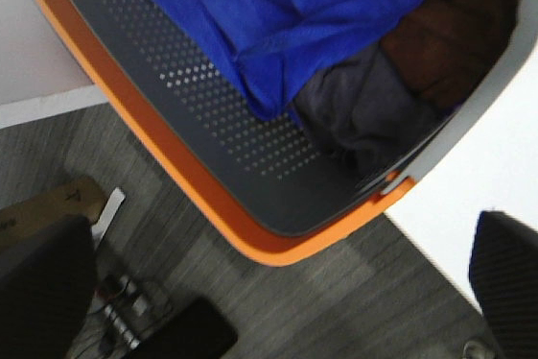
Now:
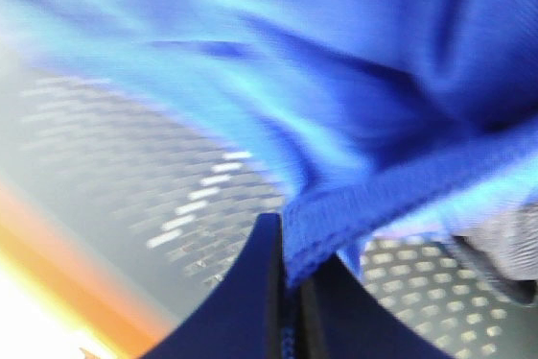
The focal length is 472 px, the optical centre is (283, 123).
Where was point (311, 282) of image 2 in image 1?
on the gripper
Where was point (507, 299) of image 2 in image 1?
[319, 157]
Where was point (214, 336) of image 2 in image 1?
on the gripper
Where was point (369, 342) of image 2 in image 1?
on the gripper
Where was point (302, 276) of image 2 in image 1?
on the gripper
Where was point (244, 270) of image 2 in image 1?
on the gripper
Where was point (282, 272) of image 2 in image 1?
on the gripper
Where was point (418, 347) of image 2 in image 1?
on the gripper
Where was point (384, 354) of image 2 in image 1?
on the gripper
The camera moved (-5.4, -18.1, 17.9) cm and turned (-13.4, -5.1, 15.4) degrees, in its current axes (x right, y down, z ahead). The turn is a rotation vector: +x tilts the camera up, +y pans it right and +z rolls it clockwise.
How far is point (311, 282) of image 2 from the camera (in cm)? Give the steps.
In image 1: it moves with the camera, so can't triangulate
Depth by eye ≈ 8.4 cm
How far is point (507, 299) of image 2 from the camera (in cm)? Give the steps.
In image 1: (319, 157)
Lens distortion: small
Without the rotation = (319, 157) rotated by (13.4, 5.1, -15.4) degrees = (355, 30)
Shift in y = 30 - 299 = -269 px
Pixels from centre = 30 - 123 = -93 px
Depth = (focal length × move down - pixels from centre × move ahead) / shift = (472 × (-18.1) - (-93) × 17.9) / (-269) = (-8543.2 - (-1664.7)) / (-269) = -6878.5 / (-269) = 25.6 cm
